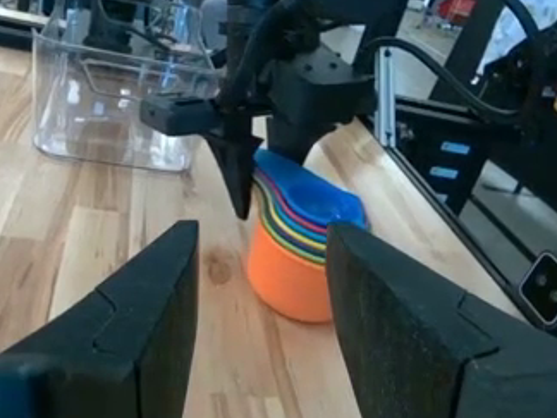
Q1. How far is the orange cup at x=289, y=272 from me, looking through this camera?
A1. about 36.6 centimetres

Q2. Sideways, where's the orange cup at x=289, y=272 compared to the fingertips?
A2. right by 3.5 centimetres

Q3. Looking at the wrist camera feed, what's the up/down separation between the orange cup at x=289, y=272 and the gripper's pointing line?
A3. down by 14.5 centimetres

